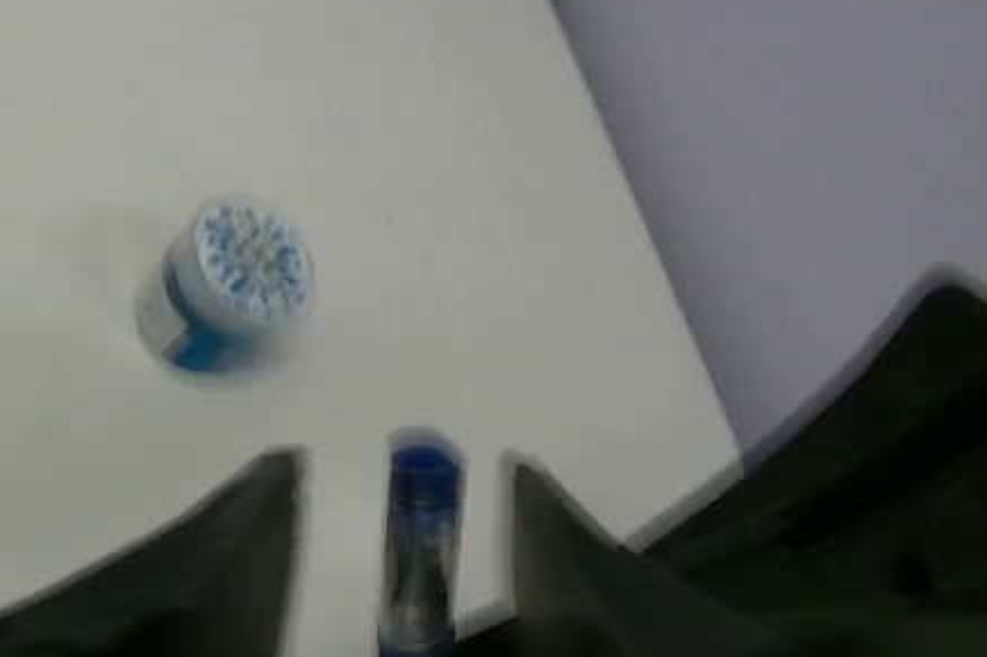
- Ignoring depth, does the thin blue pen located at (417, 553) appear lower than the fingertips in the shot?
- yes
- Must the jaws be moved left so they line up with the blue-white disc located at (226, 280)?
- yes
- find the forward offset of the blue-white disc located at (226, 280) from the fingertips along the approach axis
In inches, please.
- about 8.1 in
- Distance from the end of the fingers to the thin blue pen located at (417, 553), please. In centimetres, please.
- about 3.9 cm
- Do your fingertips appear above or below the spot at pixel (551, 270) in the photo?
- below
